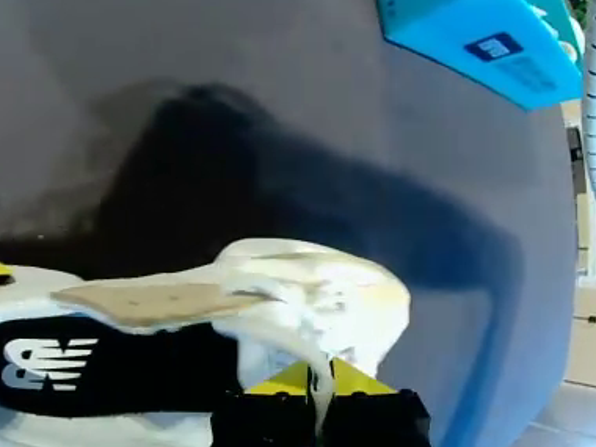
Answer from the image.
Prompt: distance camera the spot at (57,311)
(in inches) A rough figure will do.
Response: 5 in

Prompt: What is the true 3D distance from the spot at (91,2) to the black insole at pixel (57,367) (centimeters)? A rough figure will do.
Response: 23 cm

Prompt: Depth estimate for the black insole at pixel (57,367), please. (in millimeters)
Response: 122 mm

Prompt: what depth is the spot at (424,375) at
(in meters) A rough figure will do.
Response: 0.30 m

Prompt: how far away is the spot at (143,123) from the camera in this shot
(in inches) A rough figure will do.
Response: 7 in

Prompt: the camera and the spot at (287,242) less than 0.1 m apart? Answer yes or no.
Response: No

